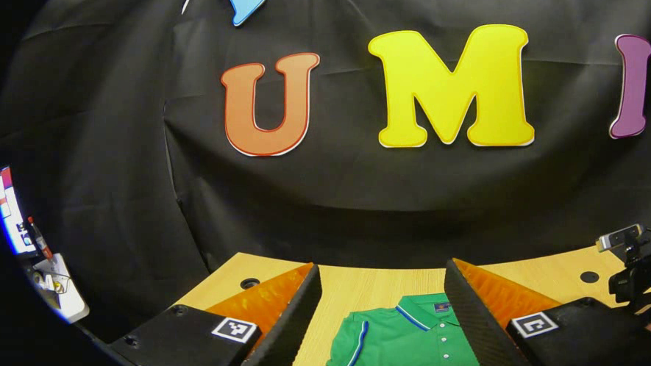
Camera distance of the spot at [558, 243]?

Roughly 16.6 in.

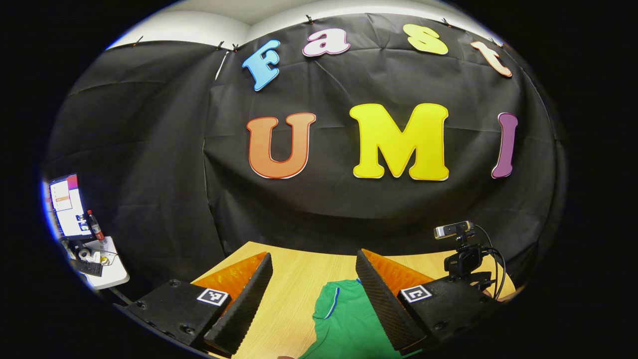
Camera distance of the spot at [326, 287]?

Roughly 14.2 in.

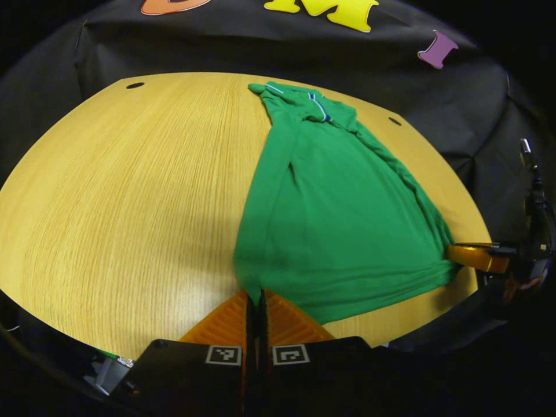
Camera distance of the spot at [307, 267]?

Roughly 6.3 in.

